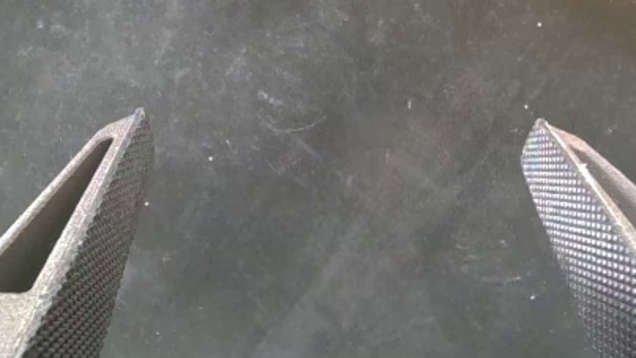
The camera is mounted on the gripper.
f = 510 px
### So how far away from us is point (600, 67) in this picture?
0.242 m

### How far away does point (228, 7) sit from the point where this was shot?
0.276 m

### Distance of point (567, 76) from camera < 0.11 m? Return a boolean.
false

